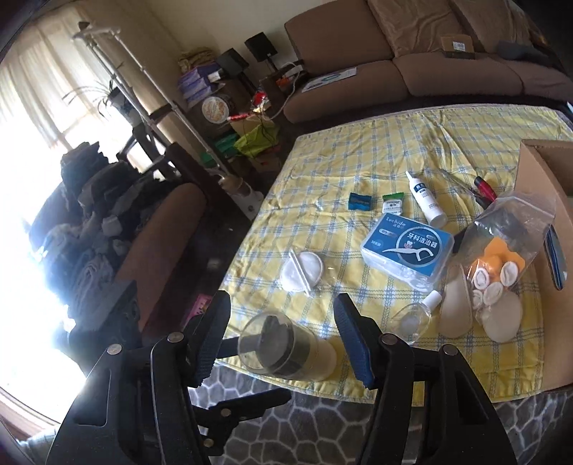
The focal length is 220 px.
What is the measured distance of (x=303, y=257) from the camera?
0.279 metres

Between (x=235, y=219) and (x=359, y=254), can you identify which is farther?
(x=235, y=219)

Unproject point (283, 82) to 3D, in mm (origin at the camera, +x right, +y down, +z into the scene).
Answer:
(14, -915, 1071)

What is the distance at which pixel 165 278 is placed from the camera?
0.660 m

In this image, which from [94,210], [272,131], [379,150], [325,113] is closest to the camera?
[379,150]

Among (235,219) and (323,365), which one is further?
(235,219)

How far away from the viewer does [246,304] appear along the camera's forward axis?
0.917 feet

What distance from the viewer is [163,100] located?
1211mm

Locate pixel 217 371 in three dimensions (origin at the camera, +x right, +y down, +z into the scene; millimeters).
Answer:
(-80, 170, 235)

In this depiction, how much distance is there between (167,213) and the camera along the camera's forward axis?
72.1 centimetres

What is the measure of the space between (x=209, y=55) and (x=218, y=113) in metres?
0.629

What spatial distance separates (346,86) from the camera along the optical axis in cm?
77.4

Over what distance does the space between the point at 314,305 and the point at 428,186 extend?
8.56 inches

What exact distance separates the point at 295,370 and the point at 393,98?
1.006m

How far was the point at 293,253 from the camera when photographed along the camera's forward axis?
0.946 ft

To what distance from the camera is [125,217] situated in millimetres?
678

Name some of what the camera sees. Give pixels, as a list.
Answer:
- cardboard box (541, 172)

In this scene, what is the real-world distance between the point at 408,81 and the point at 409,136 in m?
0.634
